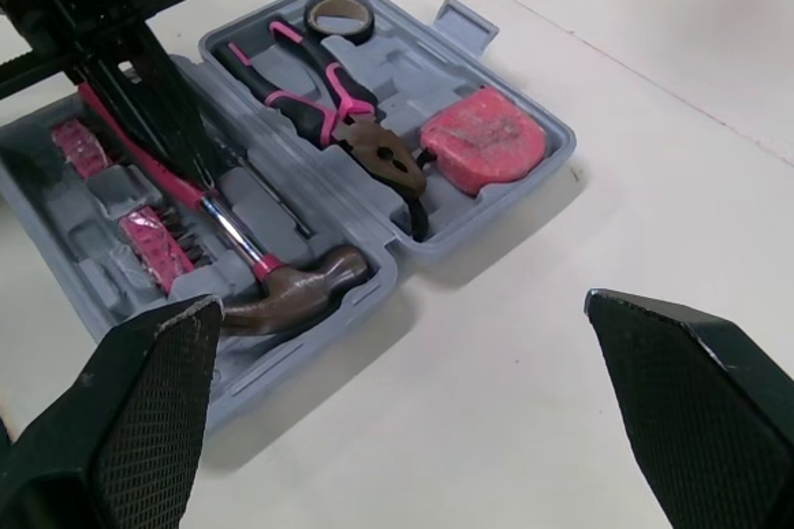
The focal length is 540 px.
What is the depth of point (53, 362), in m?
0.23
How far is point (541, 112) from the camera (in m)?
0.28
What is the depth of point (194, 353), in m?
0.09
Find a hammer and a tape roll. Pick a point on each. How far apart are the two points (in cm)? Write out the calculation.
Hammer: pixel (299, 297), depth ≈ 22.6 cm
Tape roll: pixel (346, 17), depth ≈ 34.5 cm
Offset in the image plane ≈ 17.6 cm
Depth offset = 34.5 - 22.6 = 11.9 cm
Straight-line distance = sqrt(offset in the image plane^2 + depth offset^2) = sqrt(17.6^2 + 11.9^2) = 21.2 cm
